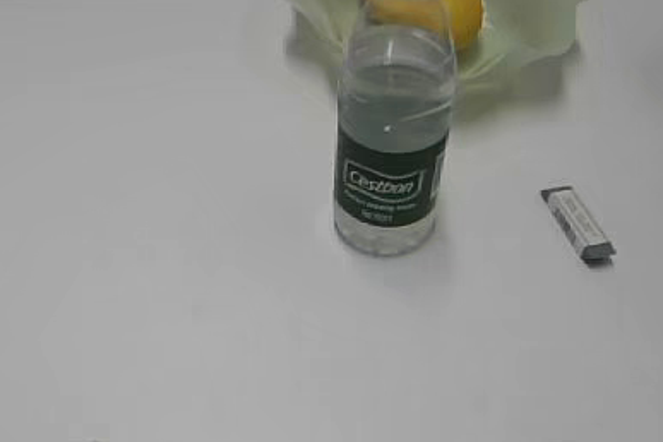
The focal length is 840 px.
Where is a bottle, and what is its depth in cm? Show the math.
Position in the image: (398, 77)
Edges: (339, 81), (453, 98)
Size in pixels = sqrt((453 - 339)^2 + (98 - 81)^2) = 115 px
Actual size ≈ 5.6 cm
Distance = focal length * actual size / size in pixels = 840 * 5.6 / 115 = 40.9 cm
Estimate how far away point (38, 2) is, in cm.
64.2
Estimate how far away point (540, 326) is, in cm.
44.5
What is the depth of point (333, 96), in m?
0.57
